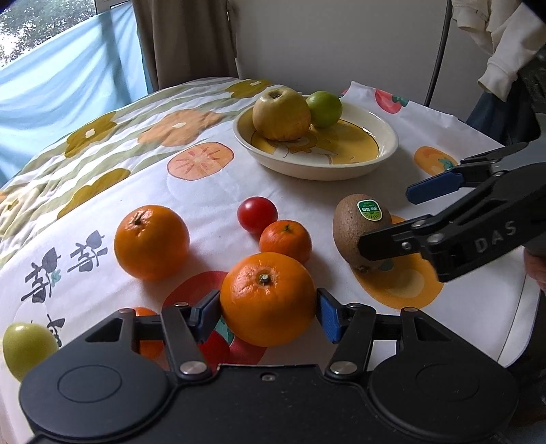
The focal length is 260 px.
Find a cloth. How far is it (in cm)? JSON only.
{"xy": [186, 37], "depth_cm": 103.7}
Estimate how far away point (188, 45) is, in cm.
108.9
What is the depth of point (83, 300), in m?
0.18
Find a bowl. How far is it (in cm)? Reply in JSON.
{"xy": [347, 150], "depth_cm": 29.2}
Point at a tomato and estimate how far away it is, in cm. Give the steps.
Location: (256, 211)
Edges: (242, 226), (270, 201)
Apparent size = sqrt((270 - 242)**2 + (226 - 201)**2) = 38 px
True size ~ 3.2 cm
Depth = focal length * true size / apparent size = 260 * 3.2 / 38 = 21.9 cm
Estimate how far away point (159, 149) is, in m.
0.67
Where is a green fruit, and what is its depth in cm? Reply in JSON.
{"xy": [325, 105], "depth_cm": 29.8}
